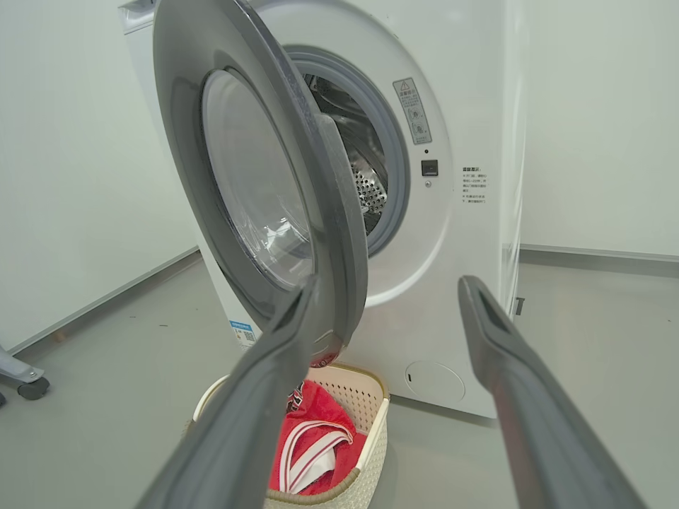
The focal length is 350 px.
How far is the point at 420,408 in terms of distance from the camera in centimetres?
69.4

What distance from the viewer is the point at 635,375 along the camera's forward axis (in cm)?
65.1

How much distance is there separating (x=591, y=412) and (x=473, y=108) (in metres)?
0.596

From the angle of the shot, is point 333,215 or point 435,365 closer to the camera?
point 333,215

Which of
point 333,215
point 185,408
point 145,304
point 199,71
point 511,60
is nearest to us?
point 333,215

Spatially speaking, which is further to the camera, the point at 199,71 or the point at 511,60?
the point at 199,71

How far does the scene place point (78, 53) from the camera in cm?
110.6

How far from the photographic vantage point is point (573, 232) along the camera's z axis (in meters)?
0.994

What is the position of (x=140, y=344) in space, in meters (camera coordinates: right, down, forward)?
(-0.629, 0.287, 1.144)

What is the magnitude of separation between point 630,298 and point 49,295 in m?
1.661

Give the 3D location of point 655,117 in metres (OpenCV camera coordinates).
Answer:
(0.761, -0.336, 0.777)

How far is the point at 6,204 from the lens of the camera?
987 mm

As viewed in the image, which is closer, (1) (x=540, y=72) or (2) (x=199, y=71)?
(2) (x=199, y=71)

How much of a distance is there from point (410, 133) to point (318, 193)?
0.784ft

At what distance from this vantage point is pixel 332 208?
0.309 meters

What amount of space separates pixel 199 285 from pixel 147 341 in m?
0.353

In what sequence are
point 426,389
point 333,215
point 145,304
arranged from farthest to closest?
point 145,304
point 426,389
point 333,215

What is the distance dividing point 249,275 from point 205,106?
27.8 centimetres

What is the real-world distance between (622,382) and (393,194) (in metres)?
0.627

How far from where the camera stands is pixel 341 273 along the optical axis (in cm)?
33.3

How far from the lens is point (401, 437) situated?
642mm

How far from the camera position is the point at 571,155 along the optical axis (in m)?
0.911

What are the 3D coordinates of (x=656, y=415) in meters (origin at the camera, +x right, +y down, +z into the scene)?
(0.587, 0.298, 0.558)
